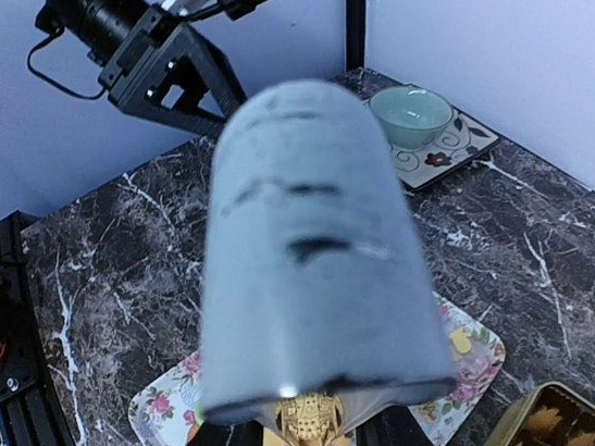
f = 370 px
**Shift needed to aim at the flowered tray at (162, 409), excluding any forward motion? [inches] A rough figure will do. Count right and up as positive.**
-5, -8

**Would a 10 in advance of the TCP along its approach vector fall short of the flowered tray at (162, 409)?**
No.

